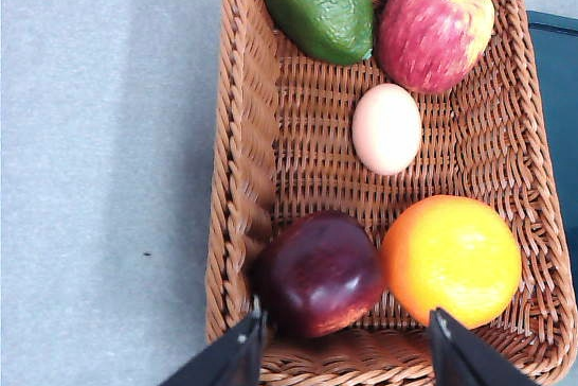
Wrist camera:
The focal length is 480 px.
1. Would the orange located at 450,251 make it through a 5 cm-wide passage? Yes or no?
no
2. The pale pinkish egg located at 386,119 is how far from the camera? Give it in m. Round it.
0.29 m
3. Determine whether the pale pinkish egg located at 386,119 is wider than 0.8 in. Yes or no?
yes
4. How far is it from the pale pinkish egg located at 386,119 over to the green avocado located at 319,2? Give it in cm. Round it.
8 cm
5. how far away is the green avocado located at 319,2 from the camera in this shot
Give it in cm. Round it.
29 cm
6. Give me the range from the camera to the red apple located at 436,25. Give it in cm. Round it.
29 cm
